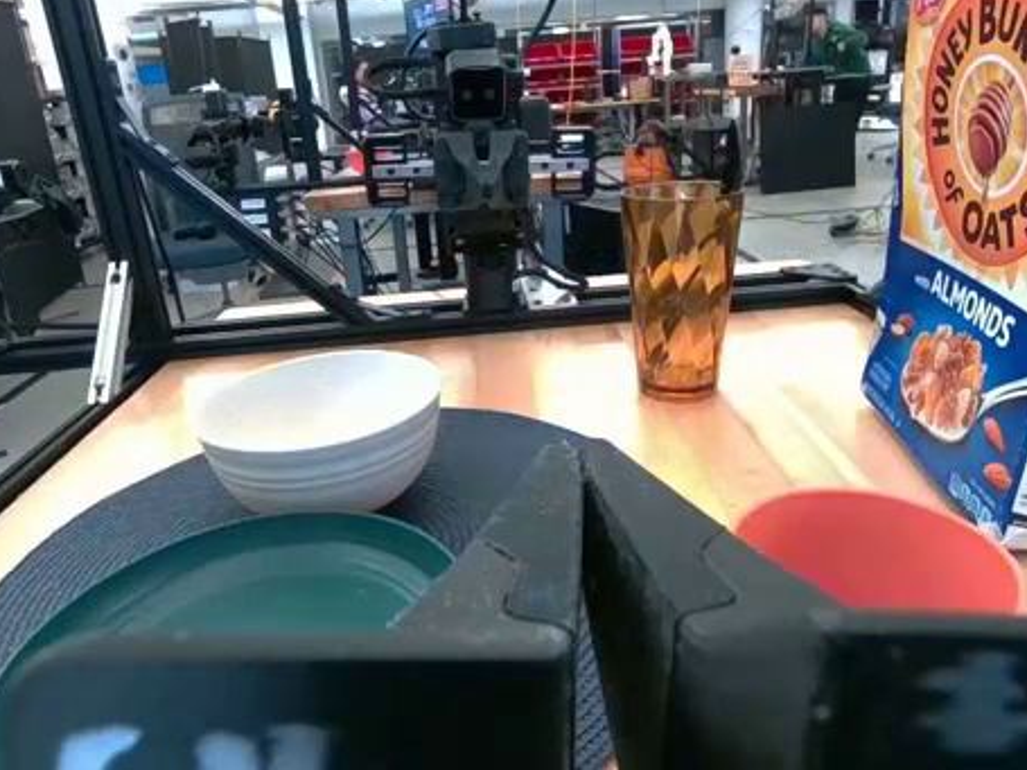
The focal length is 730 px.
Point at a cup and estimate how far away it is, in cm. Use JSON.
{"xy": [682, 215], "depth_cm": 51.1}
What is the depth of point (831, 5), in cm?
508.6
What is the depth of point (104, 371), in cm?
68.6
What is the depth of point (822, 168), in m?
5.776
